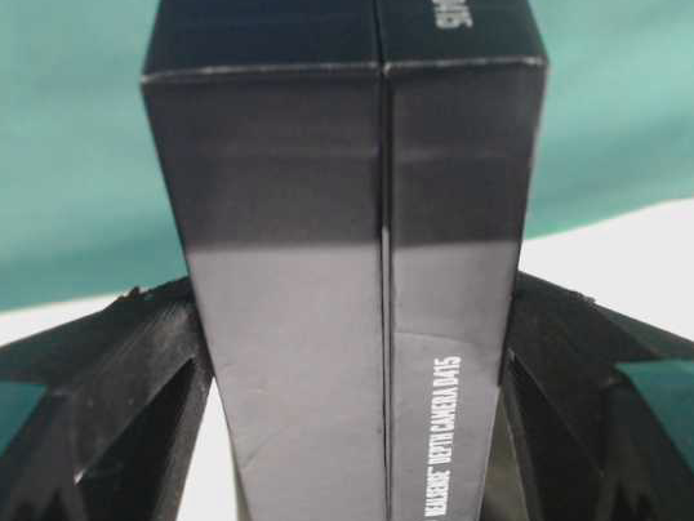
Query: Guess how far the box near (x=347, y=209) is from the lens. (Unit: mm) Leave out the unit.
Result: 118
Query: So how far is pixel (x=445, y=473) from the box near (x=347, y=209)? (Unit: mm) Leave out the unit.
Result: 67
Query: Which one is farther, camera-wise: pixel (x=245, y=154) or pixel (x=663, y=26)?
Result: pixel (x=663, y=26)
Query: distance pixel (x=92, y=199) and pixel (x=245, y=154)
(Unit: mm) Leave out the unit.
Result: 359
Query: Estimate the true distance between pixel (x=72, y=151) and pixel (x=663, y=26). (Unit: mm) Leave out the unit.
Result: 324
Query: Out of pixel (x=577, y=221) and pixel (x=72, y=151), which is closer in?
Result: pixel (x=72, y=151)
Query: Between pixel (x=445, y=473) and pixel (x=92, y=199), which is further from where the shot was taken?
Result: pixel (x=92, y=199)
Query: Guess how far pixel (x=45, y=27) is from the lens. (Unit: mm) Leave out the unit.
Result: 390
